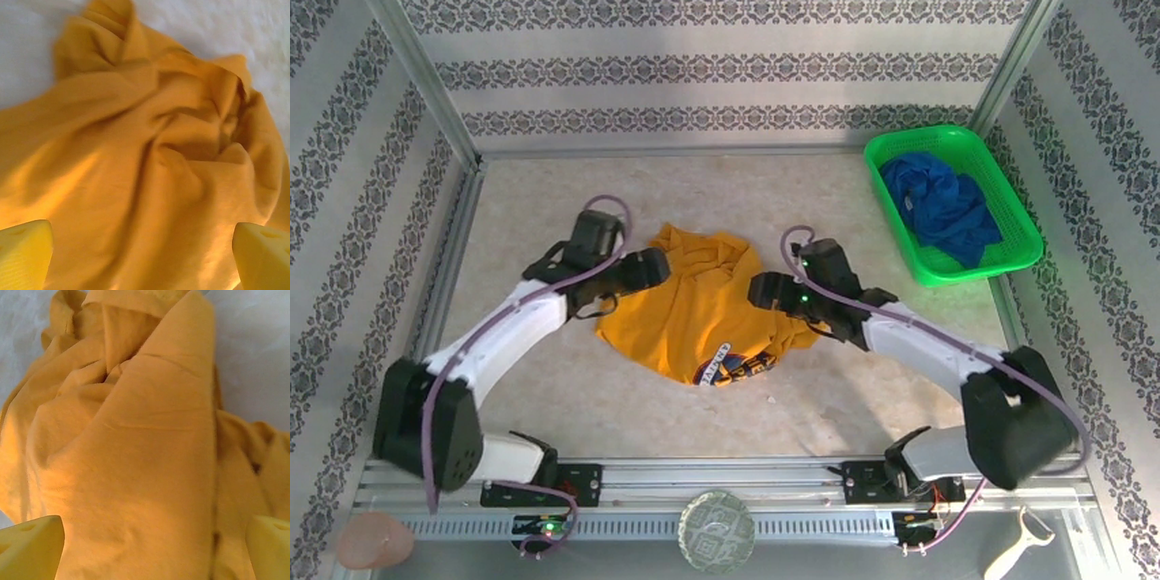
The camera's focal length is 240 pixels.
<question>How far the fingers are from the shirt @ 141,435? Round it.</question>
<answer>About 6 cm.</answer>
